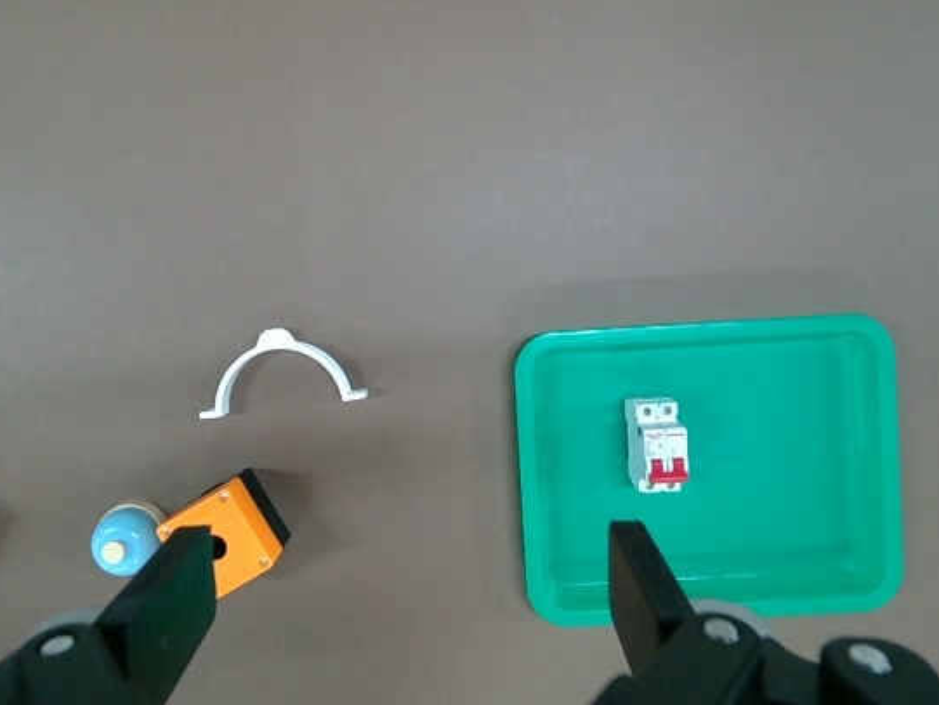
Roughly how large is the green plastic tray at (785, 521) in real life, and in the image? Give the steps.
Real span ~ 33.2 cm
Edge pixels: (522, 480), (898, 460)
Span in the image = sqrt((898 - 522)**2 + (480 - 460)**2) = 377 px
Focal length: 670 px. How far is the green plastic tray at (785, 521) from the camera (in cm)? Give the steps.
Distance = focal length * real span / span in the image = 670 * 33.2 / 377 = 59.0 cm
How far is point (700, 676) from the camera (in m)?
0.094
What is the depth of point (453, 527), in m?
0.617
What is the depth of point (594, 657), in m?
0.619
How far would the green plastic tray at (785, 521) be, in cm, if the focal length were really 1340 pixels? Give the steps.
Distance = focal length * real span / span in the image = 1340 * 33.2 / 377 = 118.0 cm
